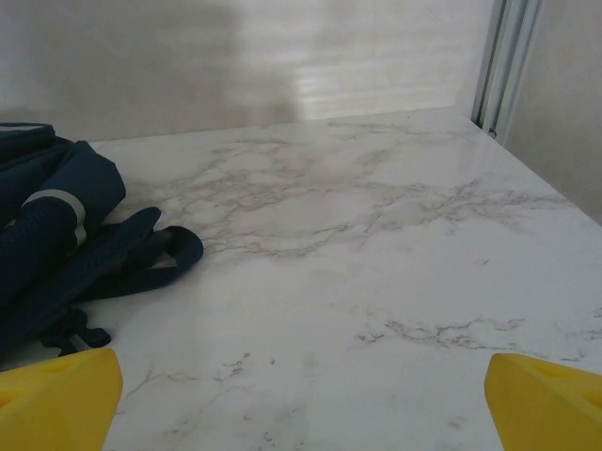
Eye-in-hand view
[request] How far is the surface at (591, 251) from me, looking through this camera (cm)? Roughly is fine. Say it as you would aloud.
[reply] Twenty-six centimetres.
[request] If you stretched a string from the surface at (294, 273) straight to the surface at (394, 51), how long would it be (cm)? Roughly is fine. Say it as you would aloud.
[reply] Thirty-three centimetres.
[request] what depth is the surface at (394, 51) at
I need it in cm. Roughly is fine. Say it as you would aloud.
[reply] Forty-four centimetres.
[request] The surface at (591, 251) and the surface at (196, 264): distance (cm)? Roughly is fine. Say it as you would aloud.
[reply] Twenty-eight centimetres.
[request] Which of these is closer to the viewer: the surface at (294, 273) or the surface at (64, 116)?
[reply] The surface at (294, 273).
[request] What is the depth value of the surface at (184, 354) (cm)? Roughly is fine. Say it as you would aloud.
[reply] Twenty-one centimetres.
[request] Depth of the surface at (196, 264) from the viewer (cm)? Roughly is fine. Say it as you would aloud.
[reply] Twenty-seven centimetres.
